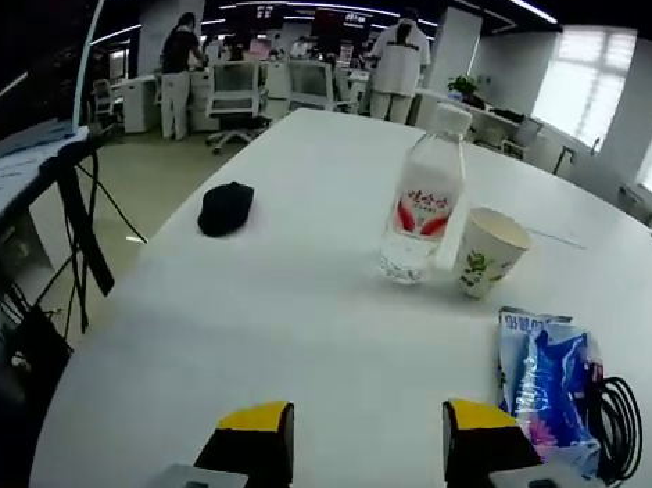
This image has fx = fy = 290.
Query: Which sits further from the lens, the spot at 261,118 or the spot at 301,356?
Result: spot at 261,118
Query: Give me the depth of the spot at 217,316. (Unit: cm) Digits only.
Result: 23.3
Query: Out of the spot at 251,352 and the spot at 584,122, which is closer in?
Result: spot at 251,352
